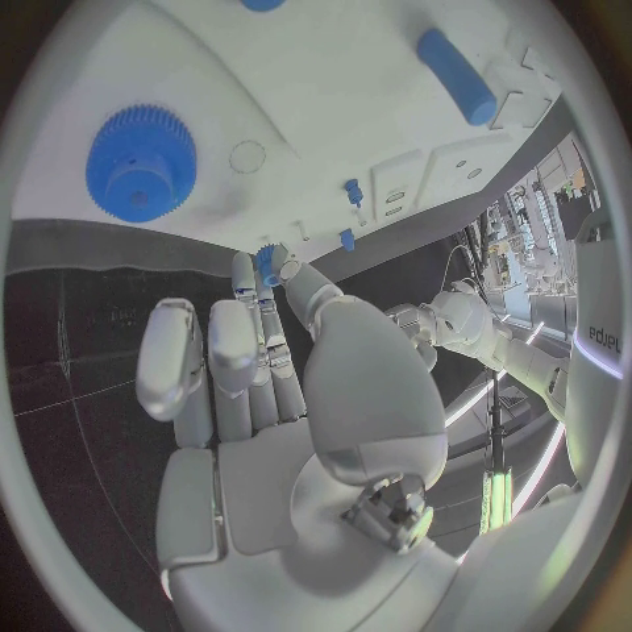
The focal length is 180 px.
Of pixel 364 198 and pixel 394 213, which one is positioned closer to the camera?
pixel 364 198

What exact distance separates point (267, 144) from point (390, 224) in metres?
0.270

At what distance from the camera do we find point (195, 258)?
0.180 m

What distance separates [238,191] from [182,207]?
0.045 metres

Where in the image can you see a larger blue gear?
(141, 159)

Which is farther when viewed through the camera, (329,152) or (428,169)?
(428,169)

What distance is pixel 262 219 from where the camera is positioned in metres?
0.165

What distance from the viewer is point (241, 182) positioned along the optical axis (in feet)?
0.358

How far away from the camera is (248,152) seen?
8.7cm

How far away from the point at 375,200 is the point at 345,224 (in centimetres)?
6.3

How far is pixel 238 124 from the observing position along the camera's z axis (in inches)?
2.68

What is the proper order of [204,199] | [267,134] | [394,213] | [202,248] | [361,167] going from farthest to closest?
[394,213] > [202,248] > [361,167] > [204,199] > [267,134]

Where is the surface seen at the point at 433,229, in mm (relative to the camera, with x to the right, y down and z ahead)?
(331, -184, 386)

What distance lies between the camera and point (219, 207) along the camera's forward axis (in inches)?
4.84

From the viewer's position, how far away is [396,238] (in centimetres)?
39.4

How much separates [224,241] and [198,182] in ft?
0.280

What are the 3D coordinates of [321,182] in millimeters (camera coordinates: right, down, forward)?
(11, -95, 141)

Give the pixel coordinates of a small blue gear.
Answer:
(267, 258)

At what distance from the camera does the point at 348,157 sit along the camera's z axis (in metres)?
0.118
